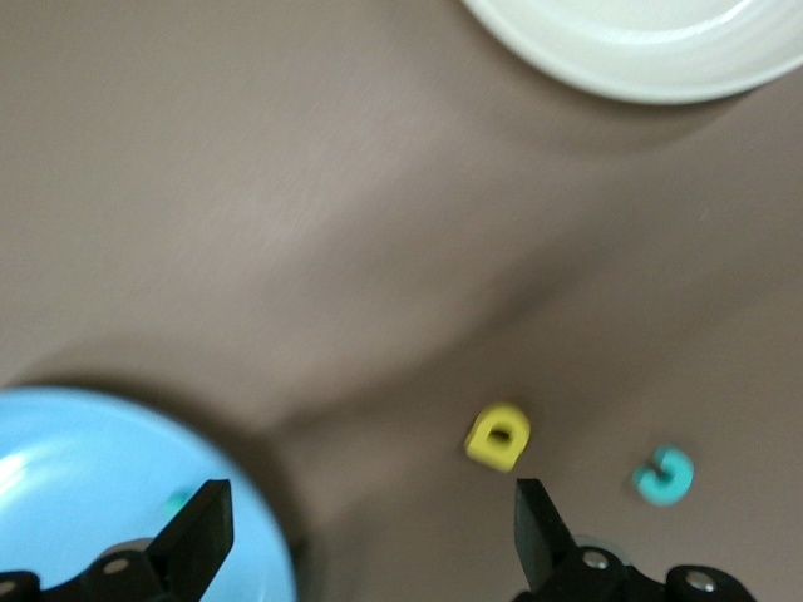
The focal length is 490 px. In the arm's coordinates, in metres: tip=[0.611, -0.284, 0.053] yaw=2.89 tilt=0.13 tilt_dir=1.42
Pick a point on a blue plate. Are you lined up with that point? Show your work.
Blue plate: pixel (98, 470)
Spot straight below the gripper: (381, 412)
Gap right in the picture ≈ -0.127 m
Gap up in the picture ≈ -0.019 m
Picture right, in the arm's axes = (cos(yaw), sin(yaw)) = (cos(2.89), sin(2.89)) = (-0.969, 0.249)
Picture up, in the arm's axes = (-sin(yaw), cos(yaw)) = (-0.249, -0.969)
Move = gap right × picture right + gap up × picture up = -0.127 × (-0.969, 0.249) + (-0.019) × (-0.249, -0.969) = (0.128, -0.013) m
New position = tip + move = (0.611, -0.284) + (0.128, -0.013) = (0.739, -0.297) m
Length of the move = √(0.128² + (-0.013)²) = 0.129 m
Lined up (within 0.02 m)? 0.129 ≥ 0.02, so no
